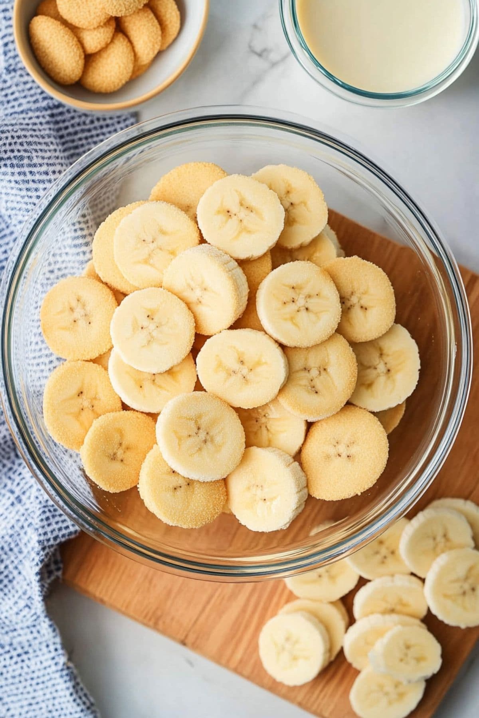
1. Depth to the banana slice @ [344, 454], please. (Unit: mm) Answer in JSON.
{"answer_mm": 377}
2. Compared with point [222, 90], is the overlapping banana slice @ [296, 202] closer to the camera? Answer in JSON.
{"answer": true}
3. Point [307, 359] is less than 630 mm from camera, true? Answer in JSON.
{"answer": true}
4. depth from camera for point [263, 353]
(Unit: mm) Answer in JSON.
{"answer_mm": 367}
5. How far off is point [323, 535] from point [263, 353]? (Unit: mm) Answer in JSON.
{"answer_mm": 87}
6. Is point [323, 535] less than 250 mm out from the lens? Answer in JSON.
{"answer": false}
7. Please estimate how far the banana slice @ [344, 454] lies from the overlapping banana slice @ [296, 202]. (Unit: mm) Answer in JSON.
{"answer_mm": 98}
